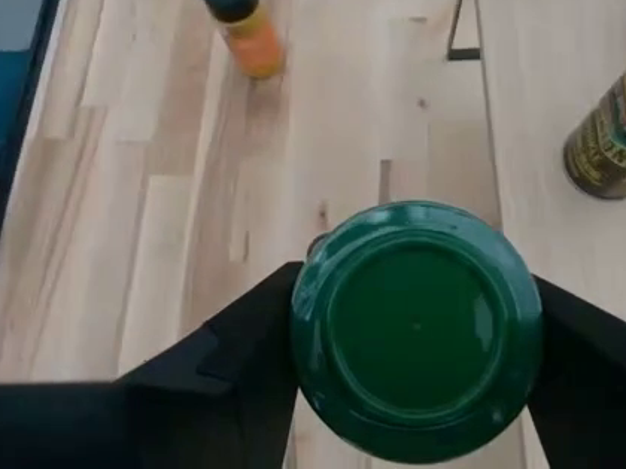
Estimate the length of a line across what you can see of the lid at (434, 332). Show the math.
True size ≈ 4.4 cm
Endpoints: (291, 332), (541, 332)
Apparent size = 541 - 291 = 250 px
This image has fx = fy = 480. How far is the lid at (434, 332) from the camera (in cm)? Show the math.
Depth = focal length · true size / apparent size = 480 · 4.4 / 250 = 8.4 cm
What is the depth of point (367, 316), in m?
0.08
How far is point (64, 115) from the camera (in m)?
0.49
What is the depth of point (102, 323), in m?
0.43
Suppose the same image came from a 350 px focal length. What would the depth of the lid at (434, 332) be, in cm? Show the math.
Depth = focal length · true size / apparent size = 350 · 4.4 / 250 = 6.2 cm
